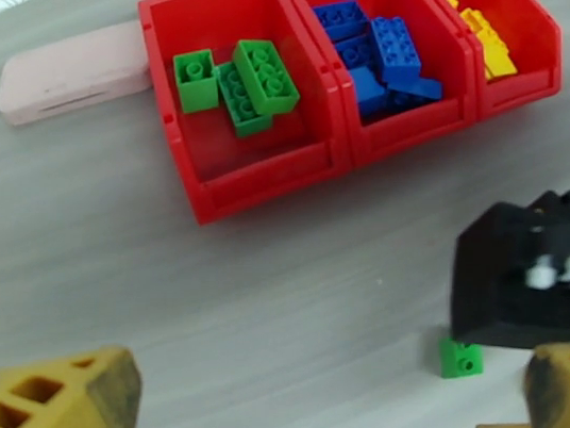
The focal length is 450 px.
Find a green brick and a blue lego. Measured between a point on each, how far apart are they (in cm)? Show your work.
Green brick: pixel (271, 89), depth ≈ 33.7 cm
Blue lego: pixel (372, 94), depth ≈ 35.7 cm
Gap in the image plane ≈ 8.0 cm
Depth gap = 35.7 − 33.7 = 2.0 cm
Total distance = √(gap in the image plane² + depth gap²) = √(8.0² + 2.0²) = 8.2 cm
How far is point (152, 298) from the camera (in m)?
0.298
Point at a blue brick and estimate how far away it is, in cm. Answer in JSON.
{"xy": [342, 20], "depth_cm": 41.1}
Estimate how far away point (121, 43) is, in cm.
36.1
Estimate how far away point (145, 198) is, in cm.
33.2
